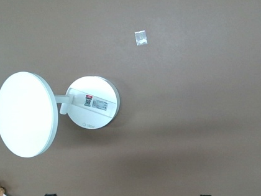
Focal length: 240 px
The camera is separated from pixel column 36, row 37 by 57.1 cm.
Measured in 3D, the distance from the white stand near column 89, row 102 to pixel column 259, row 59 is 38.6 cm.
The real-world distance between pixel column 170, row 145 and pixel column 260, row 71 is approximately 26.2 cm.
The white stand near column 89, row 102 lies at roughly 53.9 cm from the camera.
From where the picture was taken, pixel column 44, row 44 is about 57.1 cm away.
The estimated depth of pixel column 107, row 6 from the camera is 54.6 cm.
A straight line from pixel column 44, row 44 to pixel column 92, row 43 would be 11.4 cm long.
